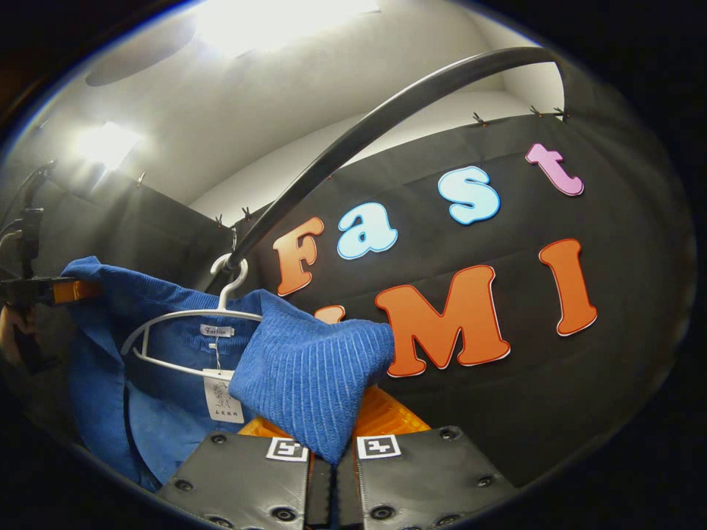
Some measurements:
<question>What's the camera depth reading for the rail @ (370, 129)?
Options: 28.0 cm | 3.1 cm | 6.5 cm | 13.4 cm</question>
<answer>13.4 cm</answer>
<question>How far away does point (415, 149) sit from the point where this was shot?
Options: 388.3 cm | 185.8 cm | 811.5 cm | 88.9 cm</question>
<answer>88.9 cm</answer>
<question>depth from camera for point (393, 271)
Options: 75.5 cm | 39.6 cm</question>
<answer>75.5 cm</answer>
<question>How far does point (266, 249) lie from the point of view of this shot?
Options: 57.7 cm | 105.8 cm</question>
<answer>105.8 cm</answer>
<question>How much distance separates the camera from point (146, 241)?
Options: 45.8 cm | 76.2 cm</question>
<answer>76.2 cm</answer>
<question>I want to know how far point (149, 232) is from the camera.
Options: 78.9 cm | 49.2 cm | 30.7 cm | 126.4 cm</question>
<answer>78.9 cm</answer>
<question>Assess if point (187, 191) is at a larger distance from the camera than point (509, 263).
Options: No | Yes</question>
<answer>Yes</answer>
<question>Please estimate how far point (187, 191) lies from the rail @ (370, 129).
Options: 272.1 cm | 2351.6 cm | 1145.9 cm | 558.4 cm</question>
<answer>272.1 cm</answer>
